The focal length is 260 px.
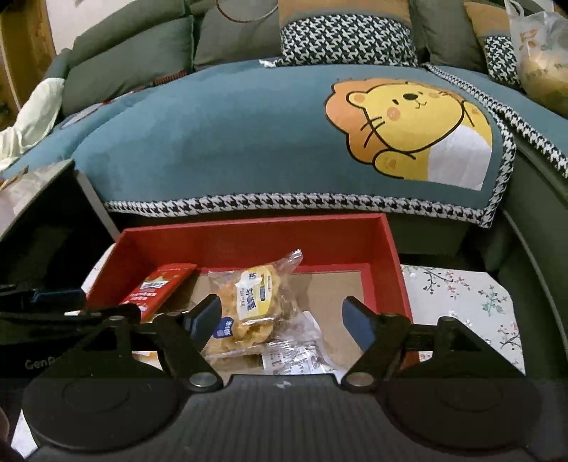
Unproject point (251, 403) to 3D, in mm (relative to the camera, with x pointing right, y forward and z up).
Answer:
(-7, 48, -35)

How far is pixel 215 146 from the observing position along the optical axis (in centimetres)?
33.2

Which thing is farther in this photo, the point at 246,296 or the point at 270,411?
the point at 246,296

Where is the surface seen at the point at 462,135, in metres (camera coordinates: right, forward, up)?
(0.224, 0.261, 0.131)

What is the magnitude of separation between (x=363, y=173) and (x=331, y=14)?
0.494 meters

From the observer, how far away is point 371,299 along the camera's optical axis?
0.247 metres

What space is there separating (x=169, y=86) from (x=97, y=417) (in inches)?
28.80

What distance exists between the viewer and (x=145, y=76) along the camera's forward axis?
0.780 meters

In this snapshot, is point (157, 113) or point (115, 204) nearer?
point (157, 113)

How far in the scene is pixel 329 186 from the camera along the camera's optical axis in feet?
1.124

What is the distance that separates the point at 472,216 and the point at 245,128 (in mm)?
348

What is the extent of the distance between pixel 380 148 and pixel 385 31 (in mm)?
429

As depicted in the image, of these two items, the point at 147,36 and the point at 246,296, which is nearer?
the point at 246,296

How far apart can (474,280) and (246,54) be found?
857 millimetres

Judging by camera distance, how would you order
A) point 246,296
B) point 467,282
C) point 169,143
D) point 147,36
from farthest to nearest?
point 147,36, point 169,143, point 467,282, point 246,296

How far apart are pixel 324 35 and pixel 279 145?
0.413m

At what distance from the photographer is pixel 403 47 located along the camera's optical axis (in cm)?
46.4

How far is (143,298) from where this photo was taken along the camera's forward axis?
233 millimetres

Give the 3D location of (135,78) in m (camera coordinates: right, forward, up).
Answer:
(-0.593, 0.781, 0.637)

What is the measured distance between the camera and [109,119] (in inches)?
20.97

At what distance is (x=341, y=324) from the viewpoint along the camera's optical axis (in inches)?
9.22

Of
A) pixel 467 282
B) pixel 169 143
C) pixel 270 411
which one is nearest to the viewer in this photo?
pixel 270 411

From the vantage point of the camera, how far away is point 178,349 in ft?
0.230
